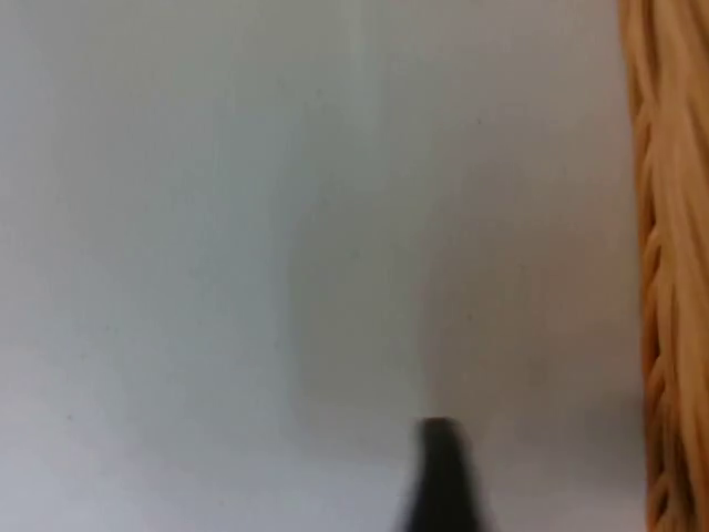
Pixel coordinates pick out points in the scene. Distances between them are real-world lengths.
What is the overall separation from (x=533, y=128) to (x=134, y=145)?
0.252ft

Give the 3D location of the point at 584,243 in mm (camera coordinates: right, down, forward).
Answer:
(46, -7, 140)

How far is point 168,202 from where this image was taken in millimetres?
127

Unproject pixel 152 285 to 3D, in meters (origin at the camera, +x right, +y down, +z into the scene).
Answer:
(-0.039, 0.001, 0.129)

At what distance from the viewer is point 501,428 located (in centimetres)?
14.3

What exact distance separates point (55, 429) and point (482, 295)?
0.088m

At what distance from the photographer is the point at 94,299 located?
0.424 ft

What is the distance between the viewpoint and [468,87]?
0.429 ft

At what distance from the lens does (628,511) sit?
150 mm

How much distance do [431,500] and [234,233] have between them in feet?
0.197

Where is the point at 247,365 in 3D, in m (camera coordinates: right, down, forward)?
(-0.022, 0.017, 0.133)

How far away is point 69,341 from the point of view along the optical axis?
0.426ft

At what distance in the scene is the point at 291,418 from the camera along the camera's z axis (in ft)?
0.446

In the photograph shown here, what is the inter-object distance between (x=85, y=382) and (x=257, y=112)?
2.40 inches

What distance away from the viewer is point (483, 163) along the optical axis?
136mm

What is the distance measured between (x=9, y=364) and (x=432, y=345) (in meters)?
0.082

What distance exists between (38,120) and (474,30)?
0.082 meters

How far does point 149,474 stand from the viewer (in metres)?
0.135
